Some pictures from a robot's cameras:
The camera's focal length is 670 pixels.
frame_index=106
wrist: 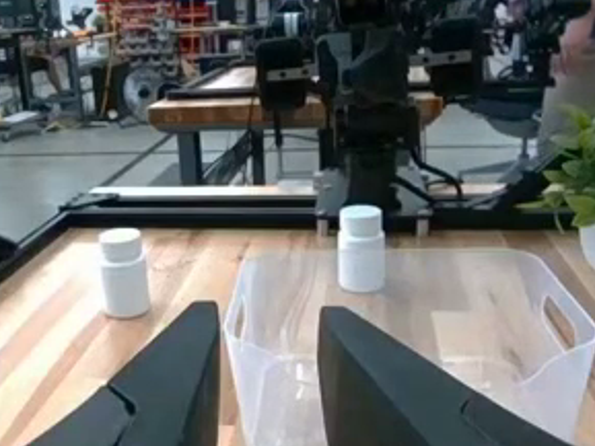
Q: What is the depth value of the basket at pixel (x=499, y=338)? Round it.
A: The basket at pixel (x=499, y=338) sits about 53 centimeters away.
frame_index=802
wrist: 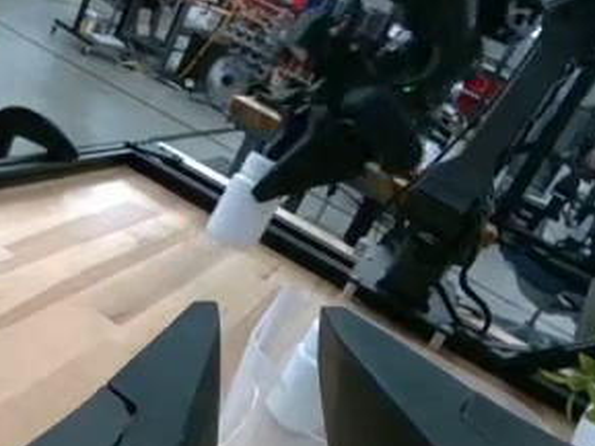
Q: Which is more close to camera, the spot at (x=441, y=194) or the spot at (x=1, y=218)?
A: The spot at (x=1, y=218) is closer to the camera.
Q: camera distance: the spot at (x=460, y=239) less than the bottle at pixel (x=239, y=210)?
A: nope
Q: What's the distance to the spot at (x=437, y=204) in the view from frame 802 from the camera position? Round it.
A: The spot at (x=437, y=204) in the view from frame 802 sits about 73 centimeters away.
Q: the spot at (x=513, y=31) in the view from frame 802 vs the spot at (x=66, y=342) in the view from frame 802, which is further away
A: That would be the spot at (x=513, y=31) in the view from frame 802.
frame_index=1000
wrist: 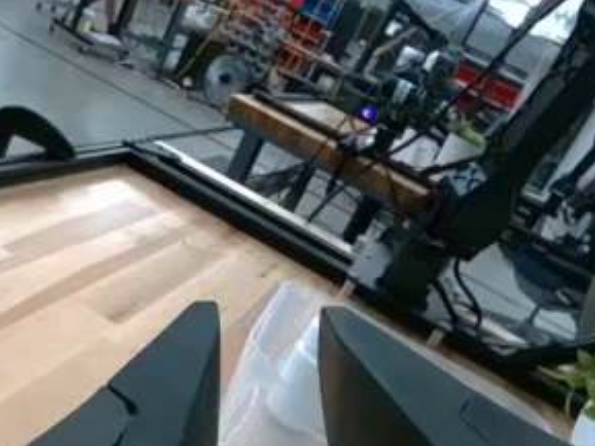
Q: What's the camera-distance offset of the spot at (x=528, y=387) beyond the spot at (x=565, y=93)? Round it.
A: It's 12 centimeters deeper.
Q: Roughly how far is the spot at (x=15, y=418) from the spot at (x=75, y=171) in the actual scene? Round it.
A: That's roughly 43 centimeters.
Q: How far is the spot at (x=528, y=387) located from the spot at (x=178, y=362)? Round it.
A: I get 77 centimeters.
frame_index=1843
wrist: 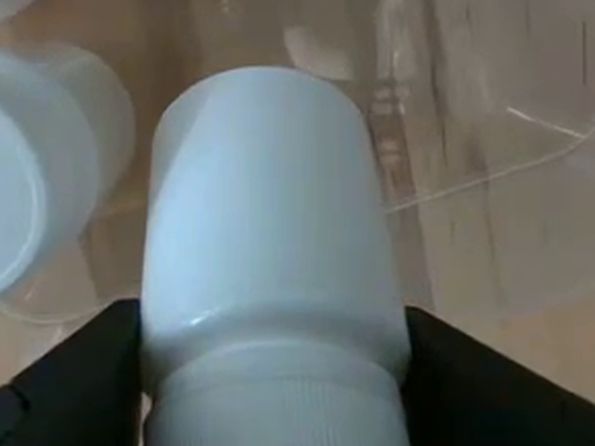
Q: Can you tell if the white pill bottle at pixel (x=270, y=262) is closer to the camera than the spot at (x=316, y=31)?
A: yep
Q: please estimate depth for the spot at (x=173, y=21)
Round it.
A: It's about 18 centimeters away.
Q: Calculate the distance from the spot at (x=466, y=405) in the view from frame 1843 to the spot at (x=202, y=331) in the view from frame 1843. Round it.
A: approx 3 centimeters
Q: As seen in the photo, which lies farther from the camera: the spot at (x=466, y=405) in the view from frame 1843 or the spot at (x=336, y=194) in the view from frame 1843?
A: the spot at (x=336, y=194) in the view from frame 1843
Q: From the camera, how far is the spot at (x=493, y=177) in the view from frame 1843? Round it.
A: That's 20 centimeters.
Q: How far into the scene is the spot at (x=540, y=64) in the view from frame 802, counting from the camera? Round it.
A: I'd estimate 71 centimeters.
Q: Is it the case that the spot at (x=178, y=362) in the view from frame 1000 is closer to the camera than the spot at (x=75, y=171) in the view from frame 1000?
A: yep
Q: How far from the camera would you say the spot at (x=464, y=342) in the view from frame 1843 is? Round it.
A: It's 9 centimeters away.
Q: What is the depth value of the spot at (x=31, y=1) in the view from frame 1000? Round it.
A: It's about 469 centimeters away.
